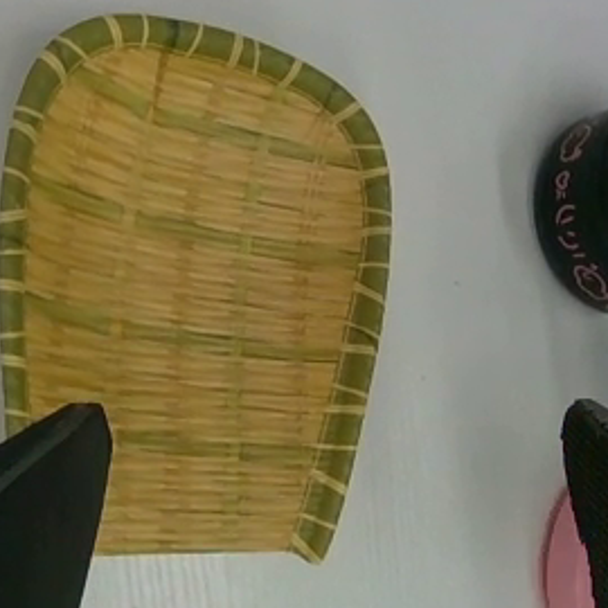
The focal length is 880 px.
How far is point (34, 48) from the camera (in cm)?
34.6
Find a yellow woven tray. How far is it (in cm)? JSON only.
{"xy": [192, 264], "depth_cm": 37.0}
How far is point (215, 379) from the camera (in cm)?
36.5
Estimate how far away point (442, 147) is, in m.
0.459
